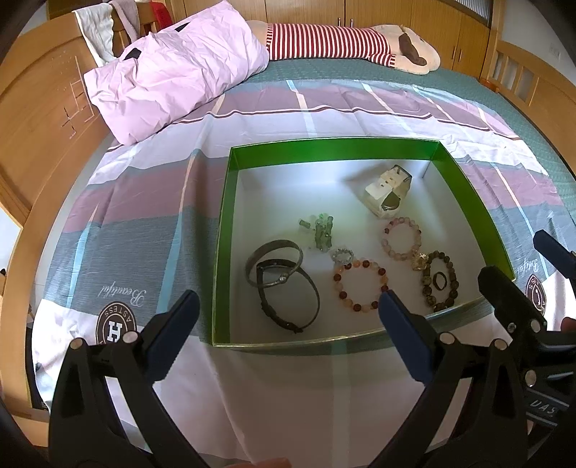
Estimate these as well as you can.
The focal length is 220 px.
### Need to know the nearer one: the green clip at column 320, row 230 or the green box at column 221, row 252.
The green box

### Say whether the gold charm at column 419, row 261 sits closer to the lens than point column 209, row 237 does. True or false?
True

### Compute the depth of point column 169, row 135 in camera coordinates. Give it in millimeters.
397 mm

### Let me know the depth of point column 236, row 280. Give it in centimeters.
20.6 cm

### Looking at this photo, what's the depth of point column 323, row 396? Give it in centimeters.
15.6 cm

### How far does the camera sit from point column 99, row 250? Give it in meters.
0.252 m

